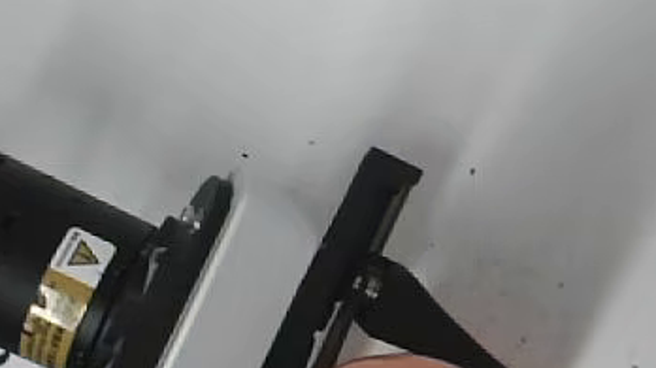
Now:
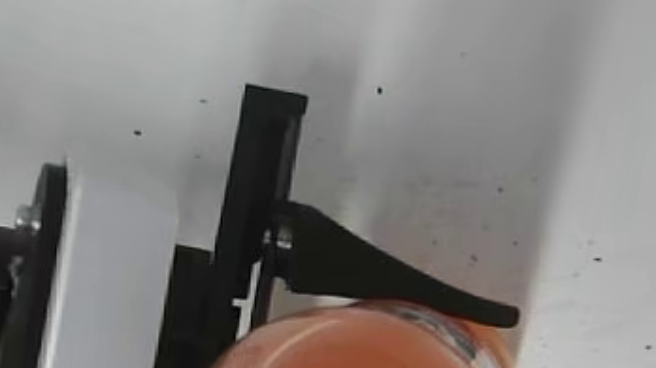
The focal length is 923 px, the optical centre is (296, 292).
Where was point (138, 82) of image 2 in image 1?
[257, 109]
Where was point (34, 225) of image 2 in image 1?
[195, 225]
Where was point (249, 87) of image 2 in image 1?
[374, 150]
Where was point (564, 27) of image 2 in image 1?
[653, 156]
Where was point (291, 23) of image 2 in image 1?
[408, 92]
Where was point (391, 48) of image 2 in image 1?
[493, 136]
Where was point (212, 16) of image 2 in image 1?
[338, 68]
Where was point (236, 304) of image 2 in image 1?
[315, 335]
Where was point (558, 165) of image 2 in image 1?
[619, 276]
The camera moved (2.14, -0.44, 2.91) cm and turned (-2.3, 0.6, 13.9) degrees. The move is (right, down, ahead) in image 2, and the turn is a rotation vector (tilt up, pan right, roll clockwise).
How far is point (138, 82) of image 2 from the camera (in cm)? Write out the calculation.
Match in image 1: (257, 109)
Lens distortion: small
With the camera's turn undone = (257, 109) rotated by (2.3, -0.6, -13.9) degrees = (199, 86)
Disparity in x = 199 - 138 = 61 px
Pixels from centre = 199 - 296 = -97 px
Depth = (focal length * move right - pixels from centre * move ahead) / disparity = (923 * 2.14 - (-97) * 2.91) / 61 = (1975.22 - (-282.27)) / 61 = 2257.49 / 61 = 37.0 cm
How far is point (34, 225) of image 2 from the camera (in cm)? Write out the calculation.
Match in image 1: (195, 225)
Lens distortion: small
With the camera's turn undone = (195, 225) rotated by (2.3, -0.6, -13.9) degrees = (167, 215)
Disparity in x = 167 - 34 = 133 px
Pixels from centre = 167 - 296 = -129 px
Depth = (focal length * move right - pixels from centre * move ahead) / disparity = (923 * 2.14 - (-129) * 2.91) / 133 = (1975.22 - (-375.39)) / 133 = 2350.61 / 133 = 17.7 cm
